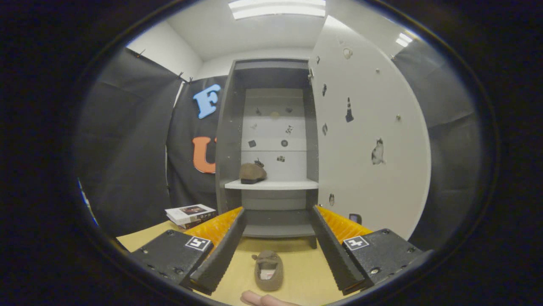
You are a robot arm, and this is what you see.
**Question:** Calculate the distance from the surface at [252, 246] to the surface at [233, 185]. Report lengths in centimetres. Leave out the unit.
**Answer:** 30.0

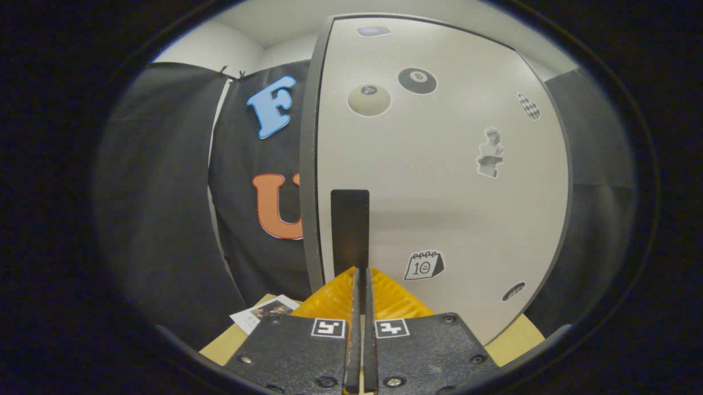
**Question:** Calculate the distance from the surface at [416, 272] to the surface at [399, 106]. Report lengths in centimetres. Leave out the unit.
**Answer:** 19.9

